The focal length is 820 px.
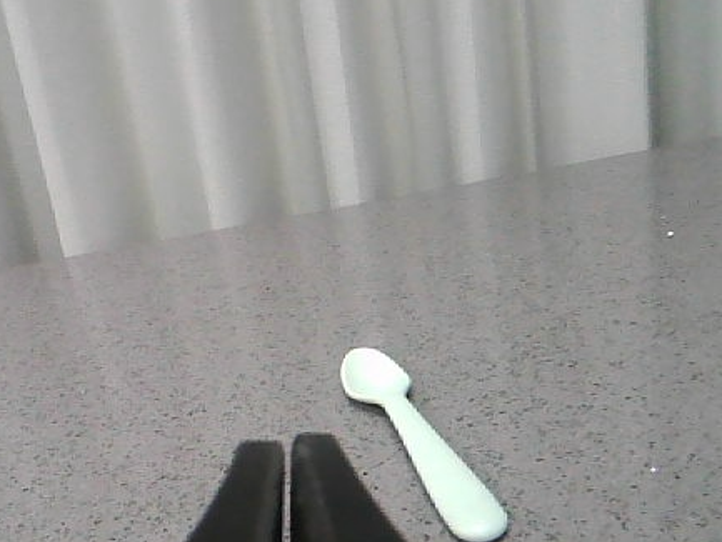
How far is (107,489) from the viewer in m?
0.378

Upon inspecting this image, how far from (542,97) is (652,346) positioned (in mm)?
460

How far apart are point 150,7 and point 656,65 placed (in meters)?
0.484

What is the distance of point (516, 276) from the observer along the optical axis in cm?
56.7

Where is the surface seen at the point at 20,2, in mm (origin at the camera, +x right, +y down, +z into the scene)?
(-299, -236, 712)

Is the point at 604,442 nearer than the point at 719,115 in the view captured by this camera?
Yes

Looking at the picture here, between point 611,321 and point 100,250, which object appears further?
point 100,250

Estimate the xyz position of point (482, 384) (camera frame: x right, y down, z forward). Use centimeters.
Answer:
(6.1, 5.8, 42.9)

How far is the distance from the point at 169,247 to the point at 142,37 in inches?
7.83

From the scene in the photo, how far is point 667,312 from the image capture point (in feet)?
1.582

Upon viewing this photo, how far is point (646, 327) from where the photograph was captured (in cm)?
46.7

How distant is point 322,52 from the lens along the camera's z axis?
2.525 feet

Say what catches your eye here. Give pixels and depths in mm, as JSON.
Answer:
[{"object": "spoon", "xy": [422, 442], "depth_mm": 366}]

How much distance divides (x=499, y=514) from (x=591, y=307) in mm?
212

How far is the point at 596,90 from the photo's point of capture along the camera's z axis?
2.721 ft

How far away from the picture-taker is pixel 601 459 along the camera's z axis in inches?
13.99

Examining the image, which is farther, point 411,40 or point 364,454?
point 411,40

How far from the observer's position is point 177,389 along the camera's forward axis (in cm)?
47.1
